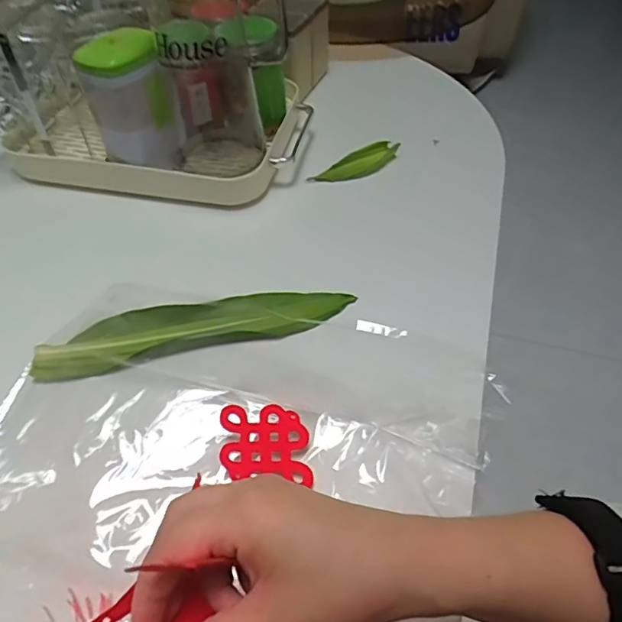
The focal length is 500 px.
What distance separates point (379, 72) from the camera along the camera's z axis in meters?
0.751

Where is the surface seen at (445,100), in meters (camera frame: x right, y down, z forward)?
(0.192, -0.301, 0.712)

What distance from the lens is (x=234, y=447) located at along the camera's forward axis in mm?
370

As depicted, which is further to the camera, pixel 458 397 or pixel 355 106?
pixel 355 106

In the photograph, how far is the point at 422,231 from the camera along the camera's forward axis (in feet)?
2.385

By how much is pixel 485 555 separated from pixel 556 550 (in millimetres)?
36

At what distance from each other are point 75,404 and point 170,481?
0.337 ft

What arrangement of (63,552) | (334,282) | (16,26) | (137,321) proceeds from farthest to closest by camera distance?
(334,282), (16,26), (137,321), (63,552)

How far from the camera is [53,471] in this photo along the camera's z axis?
0.362 metres

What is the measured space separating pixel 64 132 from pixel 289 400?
1.462 ft

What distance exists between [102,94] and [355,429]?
0.390m

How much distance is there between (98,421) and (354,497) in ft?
0.663

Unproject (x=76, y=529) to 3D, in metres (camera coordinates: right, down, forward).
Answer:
(-0.162, 0.151, 0.344)

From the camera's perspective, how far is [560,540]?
225 mm

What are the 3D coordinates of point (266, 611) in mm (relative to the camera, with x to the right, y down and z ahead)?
(-17, 116, 193)

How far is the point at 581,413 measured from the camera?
900 mm

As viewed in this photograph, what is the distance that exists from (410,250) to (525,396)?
39.2 cm

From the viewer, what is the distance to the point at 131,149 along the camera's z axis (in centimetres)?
53.1

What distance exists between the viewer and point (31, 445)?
37.0 cm

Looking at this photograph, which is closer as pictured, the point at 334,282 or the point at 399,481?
the point at 399,481

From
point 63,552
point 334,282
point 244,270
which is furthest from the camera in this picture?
point 334,282

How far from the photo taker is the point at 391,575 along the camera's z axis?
0.197m

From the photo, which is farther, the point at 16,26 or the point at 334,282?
the point at 334,282
